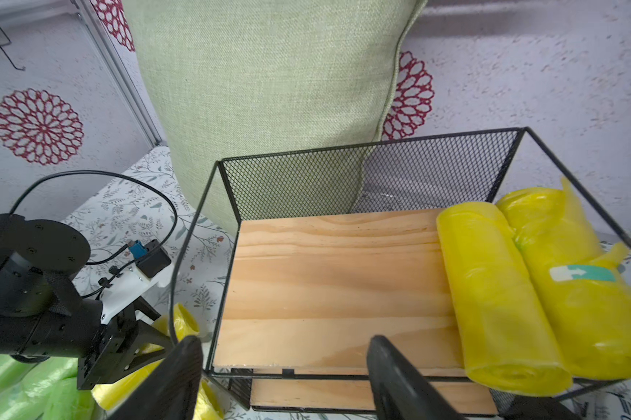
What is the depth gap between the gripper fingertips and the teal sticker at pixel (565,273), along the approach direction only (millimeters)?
69

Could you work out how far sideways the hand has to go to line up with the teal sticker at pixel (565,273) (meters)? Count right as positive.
0.190

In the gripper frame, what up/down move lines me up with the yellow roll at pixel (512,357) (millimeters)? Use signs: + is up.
-45

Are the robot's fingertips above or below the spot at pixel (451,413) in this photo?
above

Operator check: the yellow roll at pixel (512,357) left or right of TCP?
right

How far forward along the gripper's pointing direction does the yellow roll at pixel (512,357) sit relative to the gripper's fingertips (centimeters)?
2.9

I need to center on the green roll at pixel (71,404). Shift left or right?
left

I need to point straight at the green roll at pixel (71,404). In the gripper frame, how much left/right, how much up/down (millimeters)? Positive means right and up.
[-272, -254]

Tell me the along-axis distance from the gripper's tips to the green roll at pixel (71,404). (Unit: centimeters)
10.9

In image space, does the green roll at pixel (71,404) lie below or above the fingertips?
below

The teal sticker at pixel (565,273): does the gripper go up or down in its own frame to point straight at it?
down

